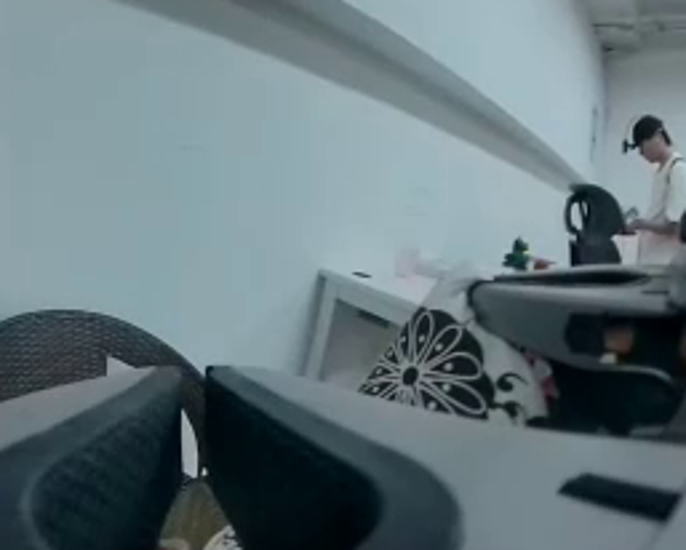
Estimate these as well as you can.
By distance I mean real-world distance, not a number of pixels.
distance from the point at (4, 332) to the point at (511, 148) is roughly 268 cm
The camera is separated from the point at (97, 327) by 73 cm.
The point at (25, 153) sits 56 cm from the camera.
